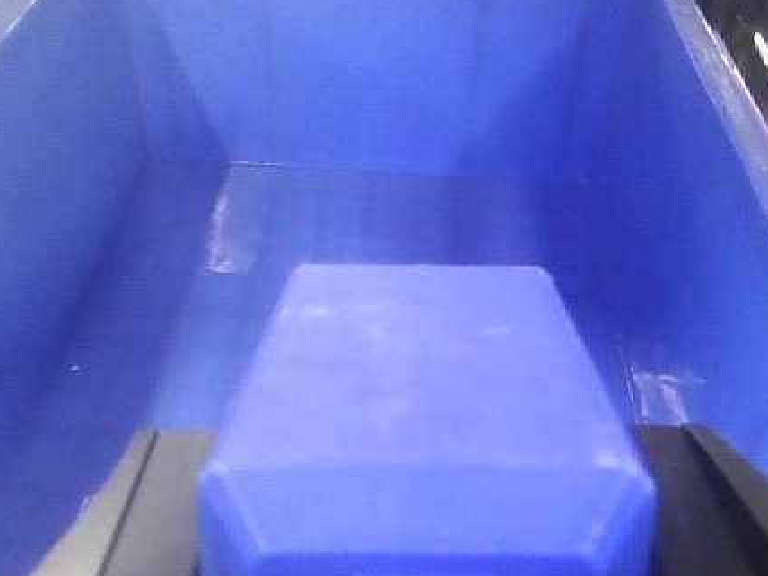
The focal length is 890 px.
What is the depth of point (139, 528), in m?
0.087
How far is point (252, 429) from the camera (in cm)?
7.8
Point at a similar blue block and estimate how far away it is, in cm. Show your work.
Location: (429, 496)
Opposite edges: (200, 486), (650, 486)
Size in pixels = 650 − 200 = 450 px
True size ≈ 3.7 cm
Distance from the camera = focal length × true size / size in pixels = 890 × 3.7 / 450 = 7.3 cm
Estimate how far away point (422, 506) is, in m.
0.071
